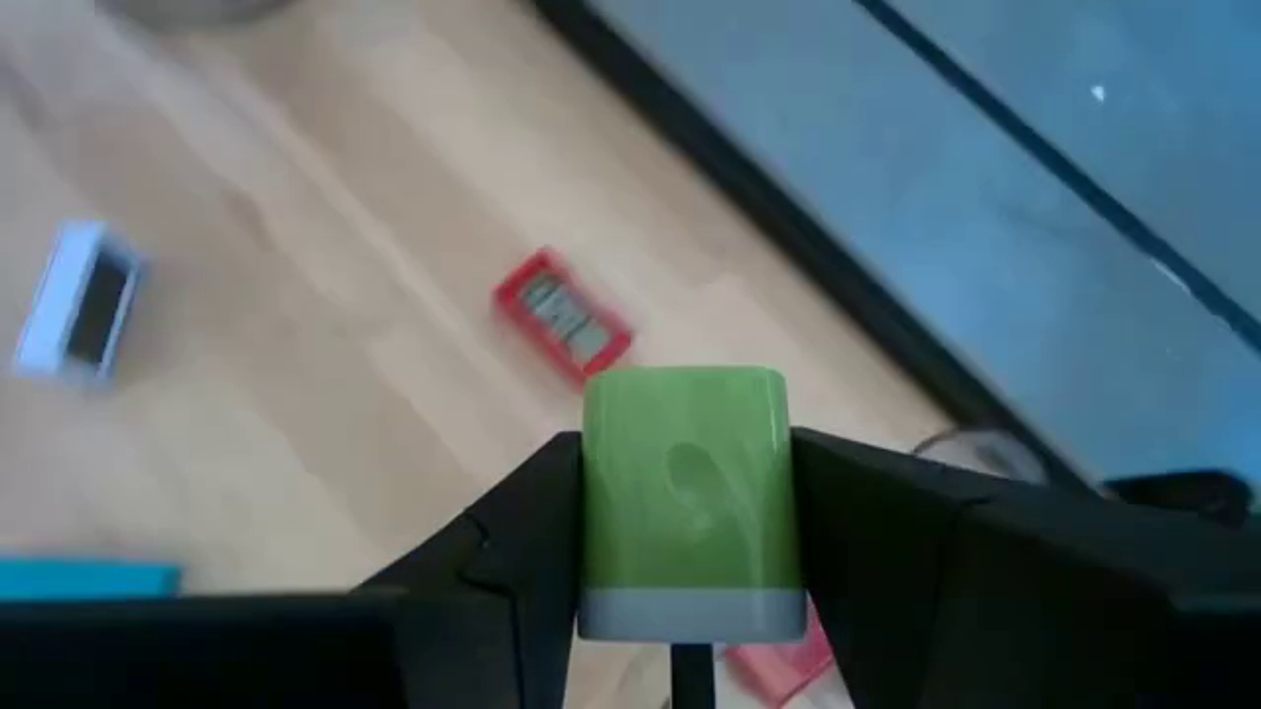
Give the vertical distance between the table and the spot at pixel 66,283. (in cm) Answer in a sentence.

Its height is 3.4 cm.

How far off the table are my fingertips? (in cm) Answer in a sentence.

The drop is 18.8 cm.

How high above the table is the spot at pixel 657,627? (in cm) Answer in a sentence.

Its height is 20.3 cm.

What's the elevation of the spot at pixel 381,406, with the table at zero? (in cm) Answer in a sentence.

It's 0.0 cm up.

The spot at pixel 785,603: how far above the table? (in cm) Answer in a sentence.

It's 20.5 cm up.

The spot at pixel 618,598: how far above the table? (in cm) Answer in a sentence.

Its height is 20.2 cm.

